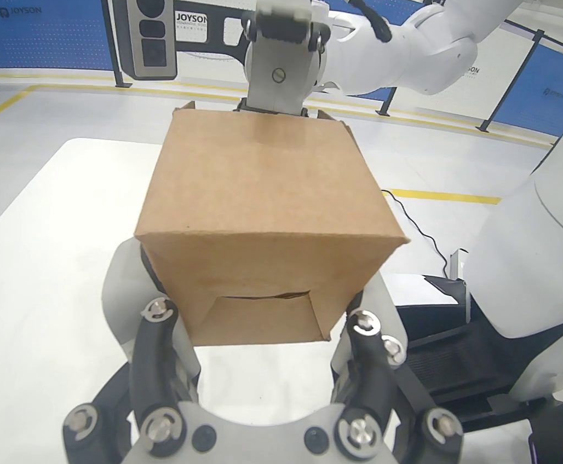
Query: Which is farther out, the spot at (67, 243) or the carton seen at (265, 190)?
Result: the spot at (67, 243)
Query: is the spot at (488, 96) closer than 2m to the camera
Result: no
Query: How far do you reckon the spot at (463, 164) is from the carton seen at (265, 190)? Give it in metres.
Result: 3.08m
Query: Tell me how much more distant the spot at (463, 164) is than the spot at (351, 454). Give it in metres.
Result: 2.51m
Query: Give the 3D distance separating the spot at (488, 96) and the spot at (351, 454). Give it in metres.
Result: 4.54m
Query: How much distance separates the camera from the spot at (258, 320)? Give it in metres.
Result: 0.11m
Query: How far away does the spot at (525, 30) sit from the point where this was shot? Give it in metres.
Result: 2.91m
